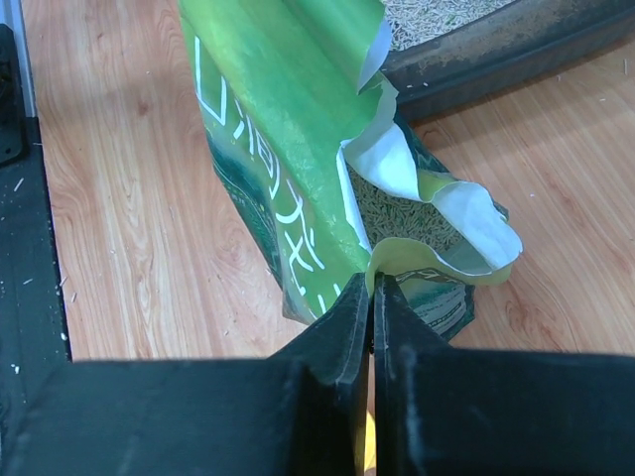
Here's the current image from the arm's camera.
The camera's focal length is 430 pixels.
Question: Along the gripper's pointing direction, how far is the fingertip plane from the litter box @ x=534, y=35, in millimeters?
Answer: Estimated 246 mm.

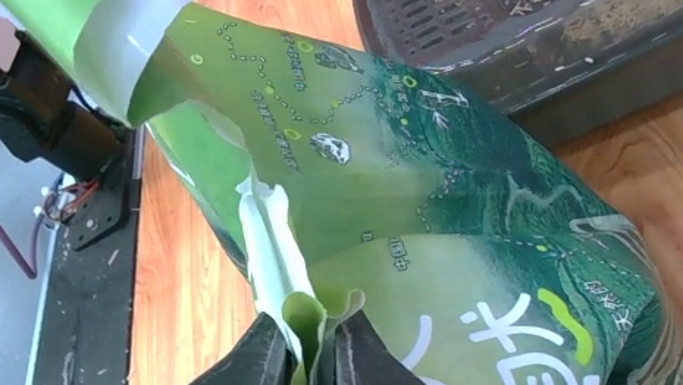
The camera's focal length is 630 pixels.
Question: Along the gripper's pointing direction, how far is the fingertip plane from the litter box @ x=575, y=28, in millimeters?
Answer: Estimated 156 mm.

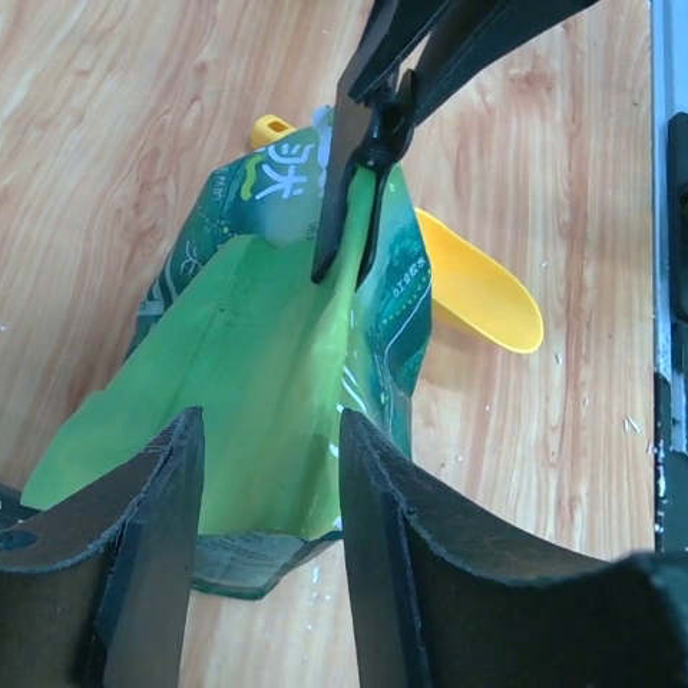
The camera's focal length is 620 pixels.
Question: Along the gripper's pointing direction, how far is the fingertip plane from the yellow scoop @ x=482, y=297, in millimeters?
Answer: Estimated 180 mm.

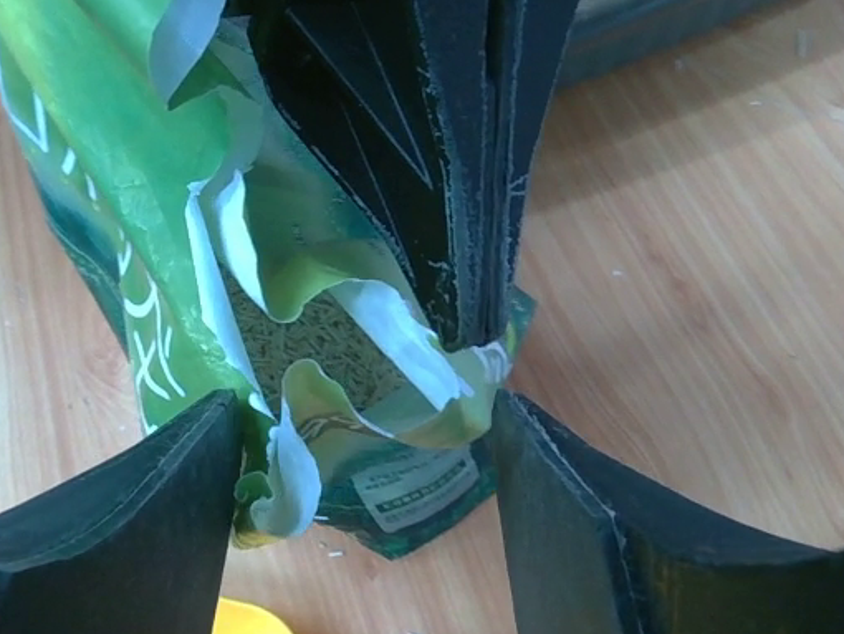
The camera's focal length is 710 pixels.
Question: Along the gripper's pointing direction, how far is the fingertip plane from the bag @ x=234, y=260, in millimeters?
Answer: Estimated 23 mm.

